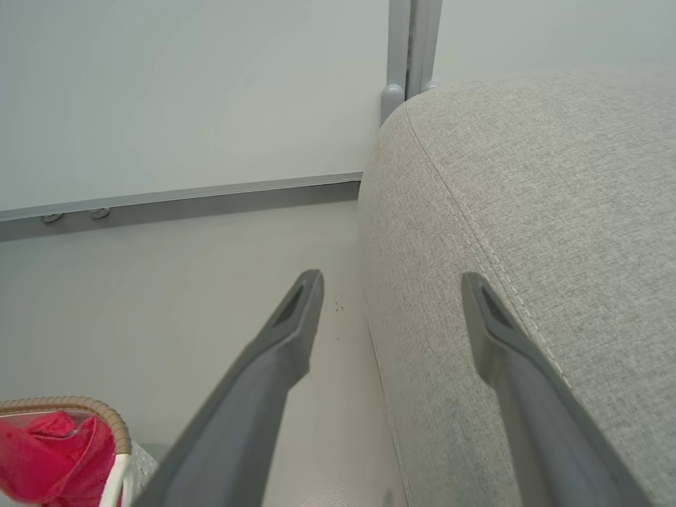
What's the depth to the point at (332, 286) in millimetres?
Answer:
That's 572 millimetres.
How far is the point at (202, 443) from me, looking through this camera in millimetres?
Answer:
The camera is 61 millimetres from the point at (202, 443).
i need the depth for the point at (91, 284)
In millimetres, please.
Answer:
It's about 616 millimetres away.
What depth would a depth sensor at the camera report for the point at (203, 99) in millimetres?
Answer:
Somewhere near 548 millimetres.
